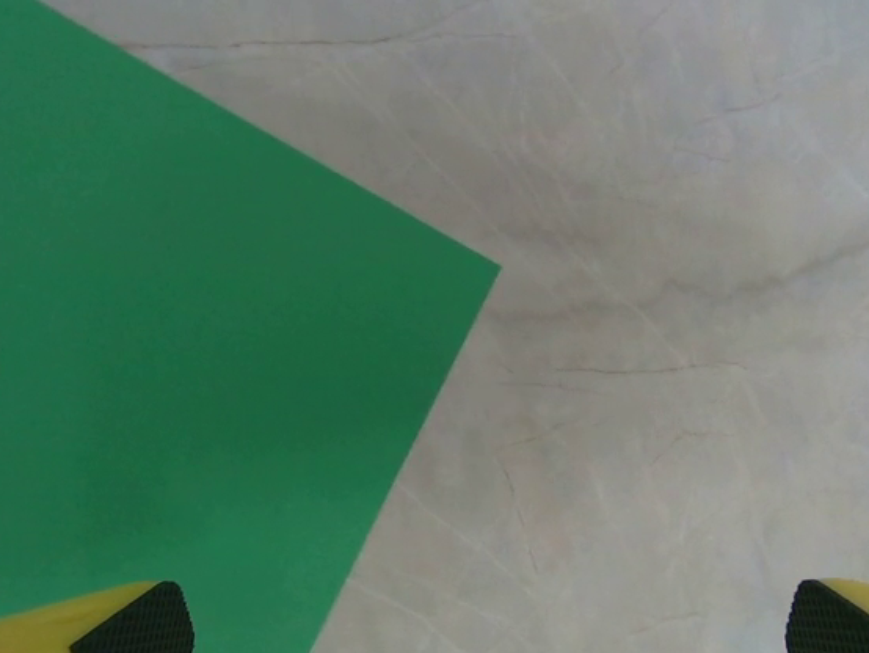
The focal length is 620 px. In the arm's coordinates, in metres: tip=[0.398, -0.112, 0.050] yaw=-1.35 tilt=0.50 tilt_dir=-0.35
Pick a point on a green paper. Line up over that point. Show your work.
Green paper: pixel (228, 333)
Spot straight below the gripper: (442, 550)
Offset right in the image ≈ -0.039 m
Offset up in the image ≈ 0.042 m
Image right, in the arm's axes = (cos(yaw), sin(yaw)) = (cos(-1.35), sin(-1.35)) = (0.219, -0.976)
Image up, in the arm's axes = (-sin(yaw), cos(yaw)) = (0.976, 0.219)
Move = offset right · image right + offset up · image up = -0.039 · (0.219, -0.976) + 0.042 · (0.976, 0.219) = (0.032, 0.047) m
Goal = tip + move = (0.398, -0.112) + (0.032, 0.047) = (0.430, -0.065) m
Length of the move = √(0.032² + 0.047²) = 0.057 m
Already lined up (within 0.02 m)? 0.057 ≥ 0.02, so no
